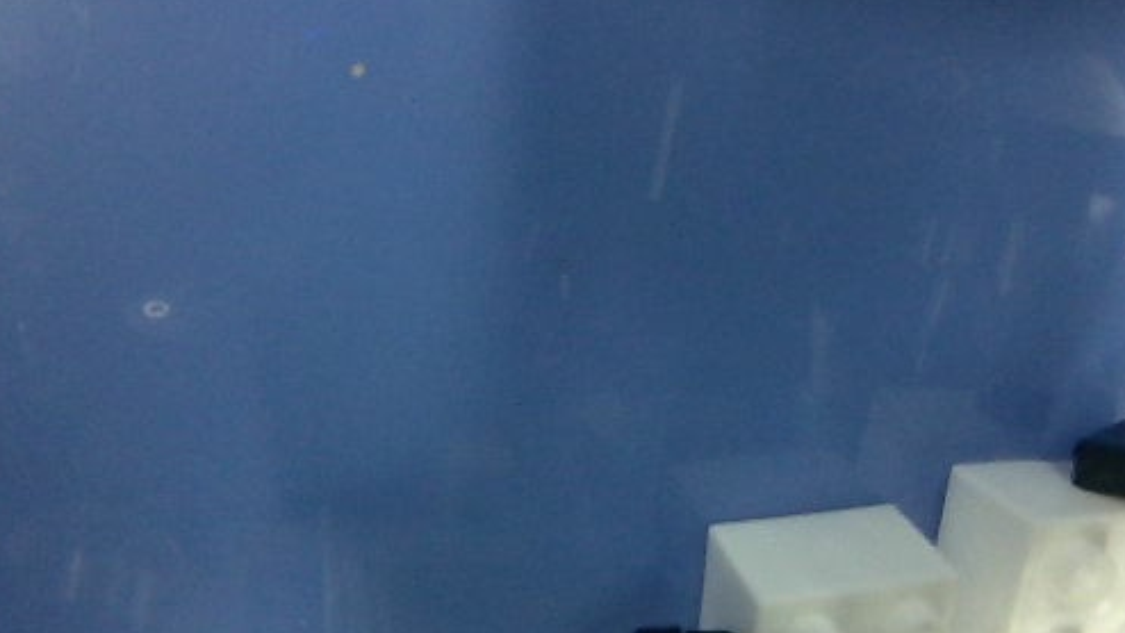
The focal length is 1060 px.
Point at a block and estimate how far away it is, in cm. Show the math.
Location: (834, 599)
Opposite edges: (727, 630), (948, 630)
Span in pixels = 948 - 727 = 221 px
Real span ≈ 3.2 cm
Distance from the camera = focal length · real span / span in pixels = 1060 · 3.2 / 221 = 15.3 cm
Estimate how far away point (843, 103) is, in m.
0.143
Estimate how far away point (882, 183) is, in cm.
14.9
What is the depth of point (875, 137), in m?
0.146
